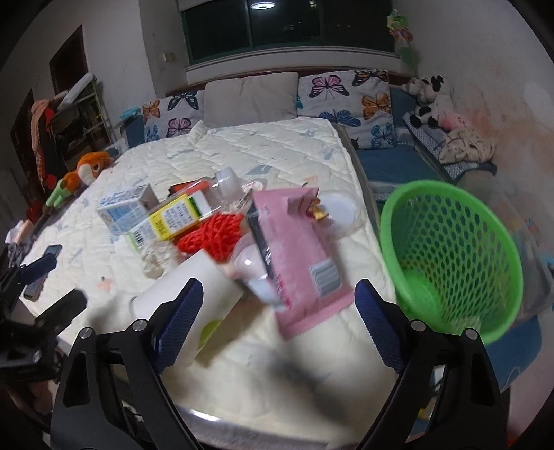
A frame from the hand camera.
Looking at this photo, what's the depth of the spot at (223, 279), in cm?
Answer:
15
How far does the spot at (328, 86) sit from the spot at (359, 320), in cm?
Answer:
118
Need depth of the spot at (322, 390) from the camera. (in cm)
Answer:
13
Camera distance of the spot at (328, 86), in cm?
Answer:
97
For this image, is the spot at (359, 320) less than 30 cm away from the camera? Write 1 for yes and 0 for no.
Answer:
1
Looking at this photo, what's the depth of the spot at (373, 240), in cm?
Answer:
23
